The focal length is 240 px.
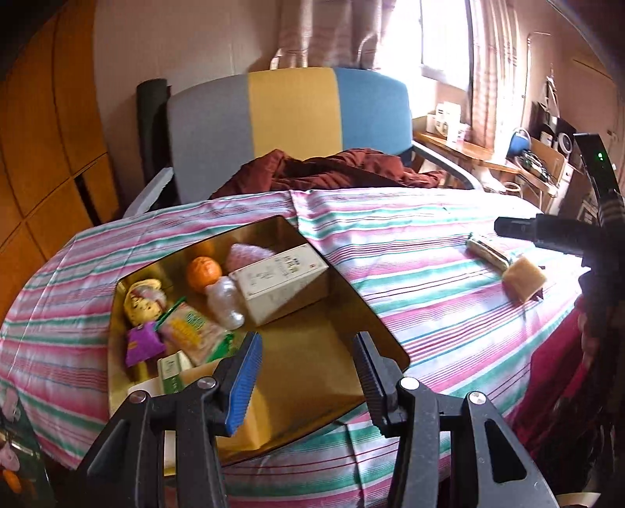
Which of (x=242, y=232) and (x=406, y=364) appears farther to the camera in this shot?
(x=242, y=232)

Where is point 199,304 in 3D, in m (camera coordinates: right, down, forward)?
(-0.146, 0.042, 0.300)

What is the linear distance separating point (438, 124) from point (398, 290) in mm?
1381

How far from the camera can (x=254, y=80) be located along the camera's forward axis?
753mm

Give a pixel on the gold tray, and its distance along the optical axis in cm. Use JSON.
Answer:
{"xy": [313, 344], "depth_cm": 25.6}

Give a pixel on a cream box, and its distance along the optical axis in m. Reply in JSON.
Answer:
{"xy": [283, 279], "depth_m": 0.255}

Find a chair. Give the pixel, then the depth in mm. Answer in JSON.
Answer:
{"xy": [292, 117], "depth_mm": 847}

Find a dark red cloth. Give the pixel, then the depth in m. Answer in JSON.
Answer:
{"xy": [332, 168], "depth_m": 0.621}

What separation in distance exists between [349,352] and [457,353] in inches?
5.10

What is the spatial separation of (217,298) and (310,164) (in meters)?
0.511

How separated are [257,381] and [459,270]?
0.337m

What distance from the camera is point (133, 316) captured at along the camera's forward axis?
24.5 cm

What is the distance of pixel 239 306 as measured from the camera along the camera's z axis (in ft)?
0.839

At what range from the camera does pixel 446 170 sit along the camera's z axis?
807mm

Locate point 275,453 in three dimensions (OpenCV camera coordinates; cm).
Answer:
(-2.8, 16.0, 16.9)

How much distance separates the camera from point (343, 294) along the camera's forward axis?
10.30 inches

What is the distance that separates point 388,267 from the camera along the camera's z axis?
337 mm

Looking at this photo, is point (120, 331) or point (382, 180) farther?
point (382, 180)

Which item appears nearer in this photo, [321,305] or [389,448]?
[389,448]

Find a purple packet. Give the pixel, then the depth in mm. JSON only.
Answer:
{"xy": [143, 345], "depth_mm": 219}

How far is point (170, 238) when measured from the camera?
0.421 meters

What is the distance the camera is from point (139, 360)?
0.212 m

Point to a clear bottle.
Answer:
(224, 303)
